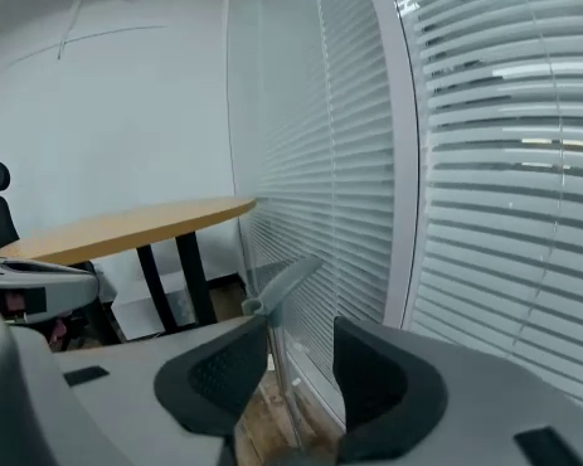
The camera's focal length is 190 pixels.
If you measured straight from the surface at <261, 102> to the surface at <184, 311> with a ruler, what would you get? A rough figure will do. ~40 inches
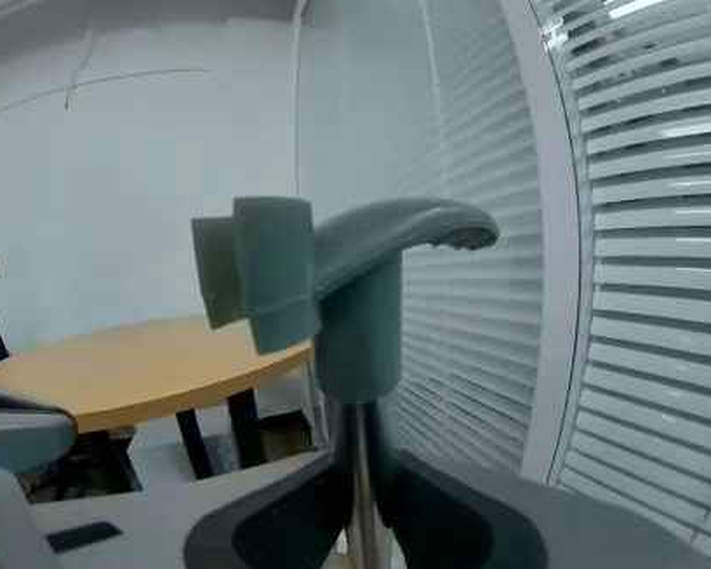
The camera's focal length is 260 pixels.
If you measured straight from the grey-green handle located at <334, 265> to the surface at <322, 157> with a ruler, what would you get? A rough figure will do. ~32 inches
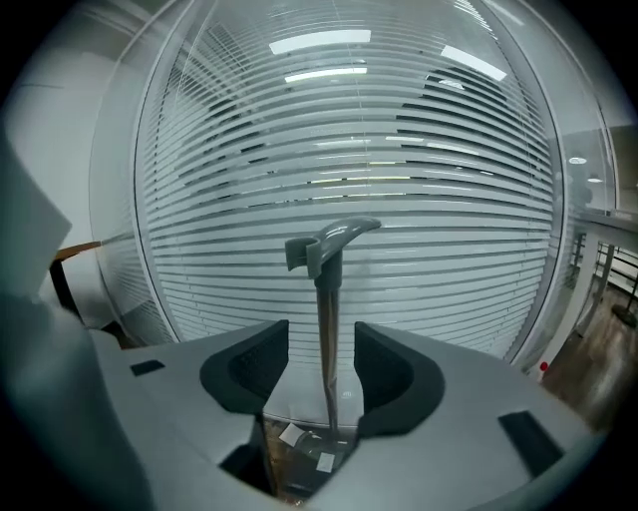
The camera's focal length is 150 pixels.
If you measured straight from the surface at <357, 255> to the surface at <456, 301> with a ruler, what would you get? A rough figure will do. ~8 inches
